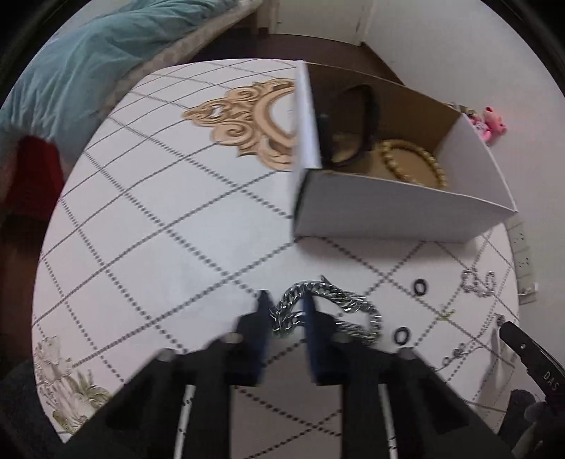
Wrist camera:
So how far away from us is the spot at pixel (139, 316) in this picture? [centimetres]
11.7cm.
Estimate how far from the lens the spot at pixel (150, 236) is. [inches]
5.5in.
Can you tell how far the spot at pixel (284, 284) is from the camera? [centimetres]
13.6cm.
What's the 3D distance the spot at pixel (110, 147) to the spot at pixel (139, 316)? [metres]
0.194m.
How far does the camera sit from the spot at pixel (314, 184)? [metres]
0.090m.
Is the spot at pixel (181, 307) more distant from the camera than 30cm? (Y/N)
N.
